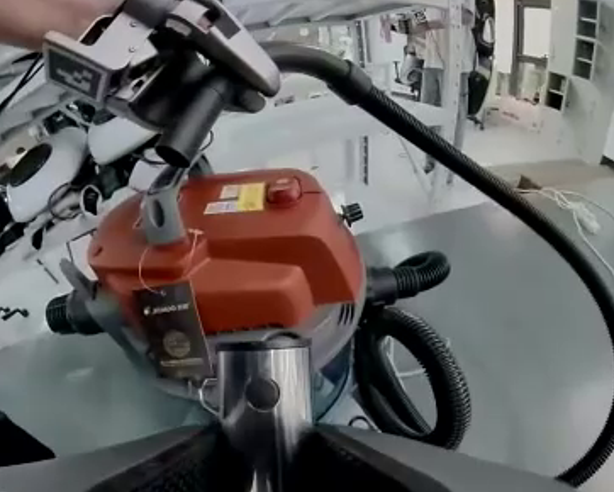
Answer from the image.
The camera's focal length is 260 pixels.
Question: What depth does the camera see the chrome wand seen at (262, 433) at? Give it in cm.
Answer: 7.9 centimetres

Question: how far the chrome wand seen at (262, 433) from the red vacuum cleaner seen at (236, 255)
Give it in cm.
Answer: 14.8 centimetres

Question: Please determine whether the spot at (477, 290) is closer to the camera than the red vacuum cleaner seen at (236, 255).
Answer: Nope

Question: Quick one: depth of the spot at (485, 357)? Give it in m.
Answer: 0.509 metres

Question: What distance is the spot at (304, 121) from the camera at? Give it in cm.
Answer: 79.4 centimetres

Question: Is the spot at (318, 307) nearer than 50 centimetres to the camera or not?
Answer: Yep

